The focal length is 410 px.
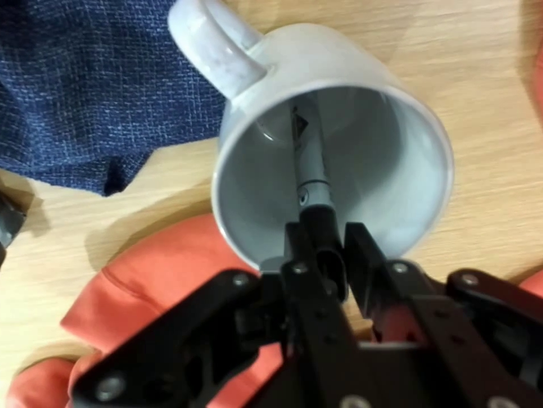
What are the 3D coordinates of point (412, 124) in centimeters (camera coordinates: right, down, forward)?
(5.6, -3.2, 16.8)

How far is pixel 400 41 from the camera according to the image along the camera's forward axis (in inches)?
9.68

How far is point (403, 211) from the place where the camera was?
181mm

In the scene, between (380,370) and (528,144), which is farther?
(528,144)

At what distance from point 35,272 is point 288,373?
30.7 cm

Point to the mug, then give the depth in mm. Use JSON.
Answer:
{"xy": [369, 147], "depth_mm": 220}

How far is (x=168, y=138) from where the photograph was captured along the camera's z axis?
0.25 metres

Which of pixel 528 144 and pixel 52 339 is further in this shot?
pixel 52 339

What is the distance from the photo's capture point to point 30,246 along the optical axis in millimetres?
312

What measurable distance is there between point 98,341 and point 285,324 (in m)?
0.23

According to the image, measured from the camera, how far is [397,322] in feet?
0.36

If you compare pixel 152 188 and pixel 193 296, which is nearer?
pixel 193 296

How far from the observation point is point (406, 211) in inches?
7.05

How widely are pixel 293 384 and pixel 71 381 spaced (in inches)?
13.00

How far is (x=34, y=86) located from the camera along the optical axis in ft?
0.70

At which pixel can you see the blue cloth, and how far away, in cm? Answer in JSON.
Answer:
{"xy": [59, 96], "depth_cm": 22.1}

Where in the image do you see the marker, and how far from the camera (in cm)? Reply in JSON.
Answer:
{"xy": [312, 164], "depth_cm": 19.4}

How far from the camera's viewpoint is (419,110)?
139 millimetres

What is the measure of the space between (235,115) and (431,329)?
0.09 m

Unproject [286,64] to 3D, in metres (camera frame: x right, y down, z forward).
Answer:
(0.005, -0.052, 0.157)
